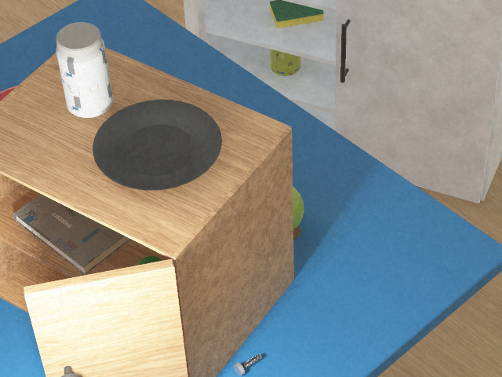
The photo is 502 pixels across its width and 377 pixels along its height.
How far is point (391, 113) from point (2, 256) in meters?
1.272

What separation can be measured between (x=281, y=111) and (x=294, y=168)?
0.139 m

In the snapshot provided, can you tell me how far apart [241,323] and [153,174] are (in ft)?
0.957

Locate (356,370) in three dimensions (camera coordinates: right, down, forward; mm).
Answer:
(149, 256, 1750)

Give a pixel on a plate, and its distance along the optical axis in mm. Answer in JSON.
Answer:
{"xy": [157, 144], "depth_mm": 1620}

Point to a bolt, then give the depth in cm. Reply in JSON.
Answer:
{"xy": [245, 365], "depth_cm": 174.8}

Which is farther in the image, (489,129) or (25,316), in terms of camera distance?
(489,129)

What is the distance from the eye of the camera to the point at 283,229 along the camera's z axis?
175.1 centimetres

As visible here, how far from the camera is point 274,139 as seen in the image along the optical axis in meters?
1.626

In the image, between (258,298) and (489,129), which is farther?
(489,129)

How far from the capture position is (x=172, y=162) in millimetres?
1597

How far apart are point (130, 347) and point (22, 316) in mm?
321

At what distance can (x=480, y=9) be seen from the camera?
255.8 centimetres

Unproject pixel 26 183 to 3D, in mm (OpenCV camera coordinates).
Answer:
(-288, -7, 1586)

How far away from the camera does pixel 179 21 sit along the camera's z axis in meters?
3.471

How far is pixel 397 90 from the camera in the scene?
9.225ft

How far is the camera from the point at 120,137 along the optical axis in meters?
1.627

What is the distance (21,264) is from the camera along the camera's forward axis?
188.9 cm
